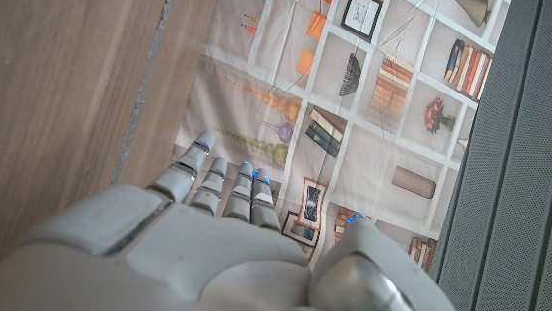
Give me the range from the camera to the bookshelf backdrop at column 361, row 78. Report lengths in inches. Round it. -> The bookshelf backdrop at column 361, row 78 sits about 24 in away.
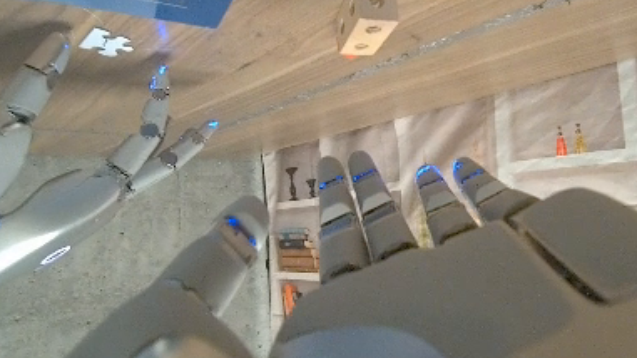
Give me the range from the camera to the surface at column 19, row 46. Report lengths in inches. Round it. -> The surface at column 19, row 46 sits about 14 in away.
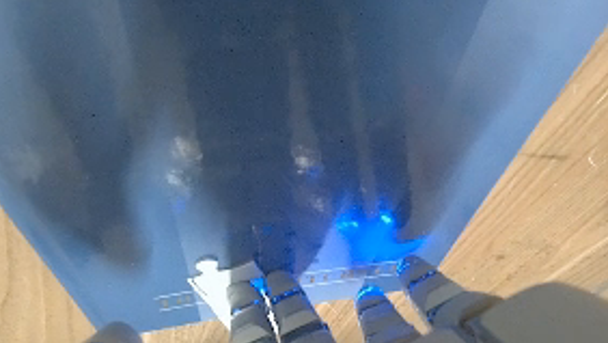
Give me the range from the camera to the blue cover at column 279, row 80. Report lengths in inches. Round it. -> The blue cover at column 279, row 80 sits about 7 in away.
